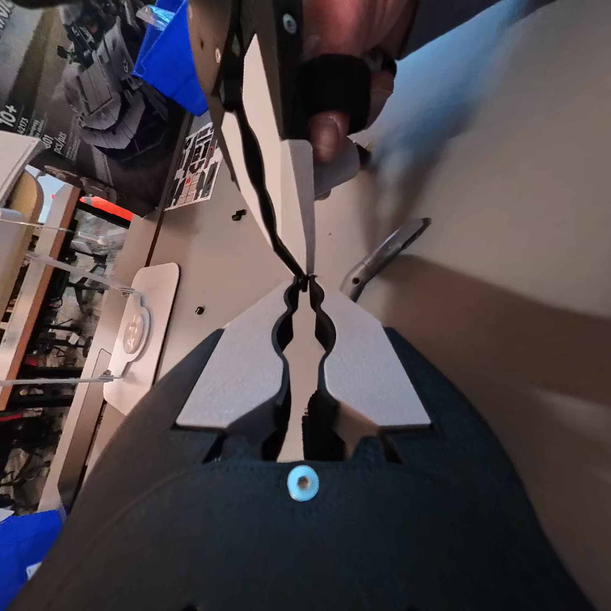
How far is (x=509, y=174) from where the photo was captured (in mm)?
151

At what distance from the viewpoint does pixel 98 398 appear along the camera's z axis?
0.445 metres

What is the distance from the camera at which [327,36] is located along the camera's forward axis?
4.37 inches

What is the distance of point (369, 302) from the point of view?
185mm

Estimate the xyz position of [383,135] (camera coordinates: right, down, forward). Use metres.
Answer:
(0.064, -0.140, 0.211)

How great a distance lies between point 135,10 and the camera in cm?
43.9

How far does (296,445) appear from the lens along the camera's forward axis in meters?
0.193

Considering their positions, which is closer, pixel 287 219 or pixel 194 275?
pixel 287 219

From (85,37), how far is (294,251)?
1.850 ft

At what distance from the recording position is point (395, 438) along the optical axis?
6.0cm

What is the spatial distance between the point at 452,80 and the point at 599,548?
10.69 inches

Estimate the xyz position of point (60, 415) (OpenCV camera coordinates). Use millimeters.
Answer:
(-2846, 1283, 2984)

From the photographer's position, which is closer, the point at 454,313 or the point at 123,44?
the point at 454,313

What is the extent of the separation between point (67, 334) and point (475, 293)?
4734 mm

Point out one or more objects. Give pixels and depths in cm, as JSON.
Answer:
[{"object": "printed sheet", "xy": [195, 172], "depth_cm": 42.4}]

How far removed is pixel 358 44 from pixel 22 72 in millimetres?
505

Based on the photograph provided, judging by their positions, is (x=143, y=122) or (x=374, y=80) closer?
(x=374, y=80)

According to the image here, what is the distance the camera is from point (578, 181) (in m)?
0.131
